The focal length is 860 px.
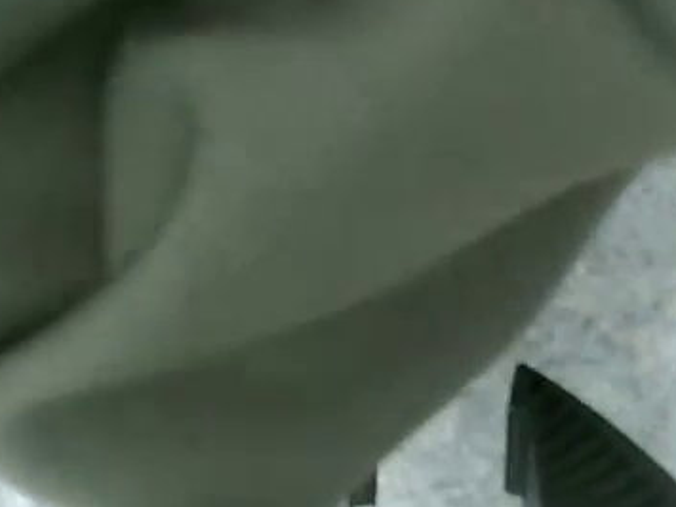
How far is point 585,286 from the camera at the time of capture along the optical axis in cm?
13.2

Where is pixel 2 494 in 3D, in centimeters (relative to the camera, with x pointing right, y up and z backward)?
(-5.8, -4.2, -15.8)

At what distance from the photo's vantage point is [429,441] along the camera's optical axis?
0.151m

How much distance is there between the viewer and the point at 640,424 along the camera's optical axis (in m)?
0.149

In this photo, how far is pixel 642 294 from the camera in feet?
0.437

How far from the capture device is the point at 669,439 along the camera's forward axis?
151mm

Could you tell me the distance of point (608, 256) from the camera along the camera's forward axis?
129 millimetres

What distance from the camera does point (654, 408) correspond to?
147mm

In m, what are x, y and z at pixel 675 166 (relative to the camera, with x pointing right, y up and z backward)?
(0.049, 0.013, -0.120)

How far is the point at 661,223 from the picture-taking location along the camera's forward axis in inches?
4.95

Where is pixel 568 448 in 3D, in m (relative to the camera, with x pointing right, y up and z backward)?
(0.030, -0.025, -0.110)

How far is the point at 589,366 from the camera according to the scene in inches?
5.57
